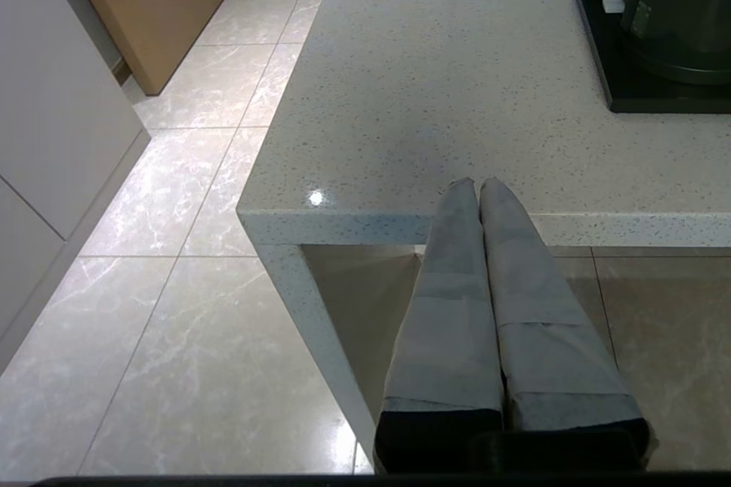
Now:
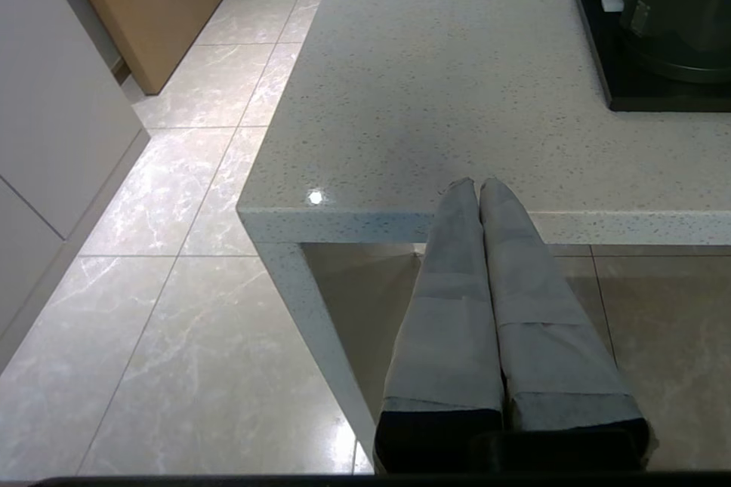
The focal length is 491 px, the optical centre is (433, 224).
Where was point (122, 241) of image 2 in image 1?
[123, 241]
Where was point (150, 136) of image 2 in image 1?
[151, 136]
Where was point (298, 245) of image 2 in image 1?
[298, 246]
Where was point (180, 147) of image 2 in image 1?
[181, 148]
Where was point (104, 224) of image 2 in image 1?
[105, 225]
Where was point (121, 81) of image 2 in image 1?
[122, 82]
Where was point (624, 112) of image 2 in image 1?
[625, 113]
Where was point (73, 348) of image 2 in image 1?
[73, 349]
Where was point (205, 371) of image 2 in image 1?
[205, 372]
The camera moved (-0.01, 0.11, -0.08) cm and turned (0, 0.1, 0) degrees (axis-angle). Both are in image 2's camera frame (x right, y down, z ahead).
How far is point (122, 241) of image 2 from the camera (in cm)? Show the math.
Match in image 1: (123, 241)
Lens distortion: small
Without the rotation = (123, 241) rotated by (0, -0.1, 0) degrees = (122, 241)
Shift in x = 122 - 122 = 0 px, too small to triangulate
Depth by eye ~ 146.0 cm
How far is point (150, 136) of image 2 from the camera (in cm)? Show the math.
Match in image 1: (151, 136)
Lens distortion: small
Without the rotation = (151, 136) rotated by (0, -0.1, 0) degrees = (150, 136)
Shift in x = 150 - 150 = 0 px, too small to triangulate
Depth by eye ~ 179.3 cm
